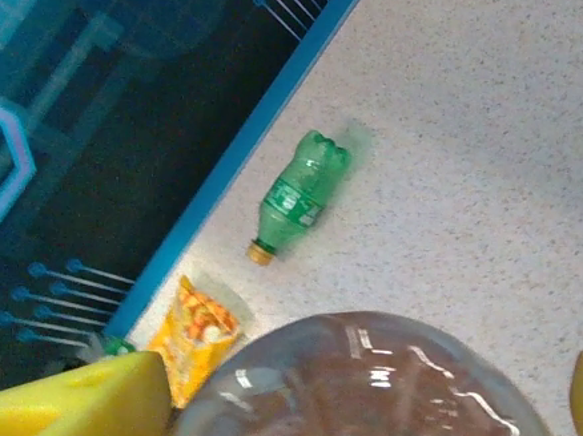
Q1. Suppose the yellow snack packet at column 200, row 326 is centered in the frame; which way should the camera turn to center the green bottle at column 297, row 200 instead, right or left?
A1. right

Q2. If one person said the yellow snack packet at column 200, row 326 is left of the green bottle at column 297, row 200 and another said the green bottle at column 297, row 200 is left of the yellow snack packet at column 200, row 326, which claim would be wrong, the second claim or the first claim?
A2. the second claim

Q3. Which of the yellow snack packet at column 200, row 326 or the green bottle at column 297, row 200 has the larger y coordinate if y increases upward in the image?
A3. the green bottle

